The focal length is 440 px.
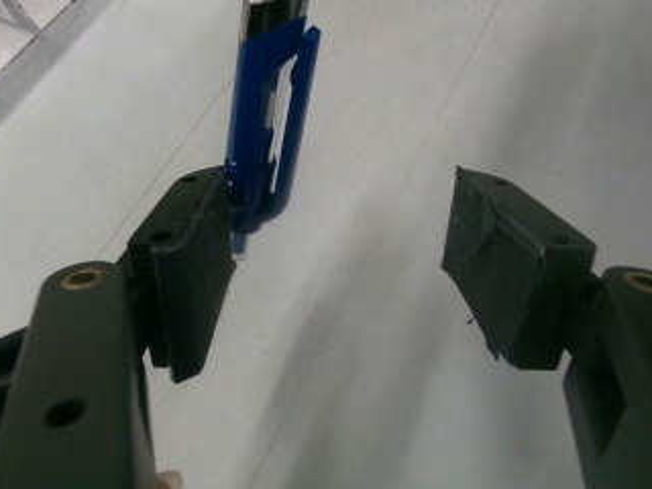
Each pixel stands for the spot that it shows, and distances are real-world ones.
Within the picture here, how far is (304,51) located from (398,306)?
8.4 centimetres

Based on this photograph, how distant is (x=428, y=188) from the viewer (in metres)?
0.163

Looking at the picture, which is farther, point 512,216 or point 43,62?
point 43,62

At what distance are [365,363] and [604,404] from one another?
0.244ft

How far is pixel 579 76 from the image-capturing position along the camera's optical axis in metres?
0.178

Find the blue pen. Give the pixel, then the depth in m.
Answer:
(272,113), 0.093 m

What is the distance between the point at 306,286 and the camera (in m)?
0.151

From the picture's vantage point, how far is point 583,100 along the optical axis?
0.173m

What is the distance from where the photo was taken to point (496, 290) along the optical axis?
93 millimetres

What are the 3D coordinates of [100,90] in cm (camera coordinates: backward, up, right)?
(-20.4, 7.3, -10.6)

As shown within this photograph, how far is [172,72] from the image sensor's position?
0.204 meters

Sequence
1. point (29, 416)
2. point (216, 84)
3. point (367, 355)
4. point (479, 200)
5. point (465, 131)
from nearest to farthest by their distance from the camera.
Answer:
point (29, 416)
point (479, 200)
point (367, 355)
point (465, 131)
point (216, 84)

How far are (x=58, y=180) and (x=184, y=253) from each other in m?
0.142

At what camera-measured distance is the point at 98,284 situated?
0.241 ft

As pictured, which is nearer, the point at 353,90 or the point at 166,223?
the point at 166,223

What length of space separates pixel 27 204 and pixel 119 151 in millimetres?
43

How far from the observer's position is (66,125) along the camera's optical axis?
0.197 metres

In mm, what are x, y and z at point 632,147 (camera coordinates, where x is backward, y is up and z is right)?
(-162, 35, 110)
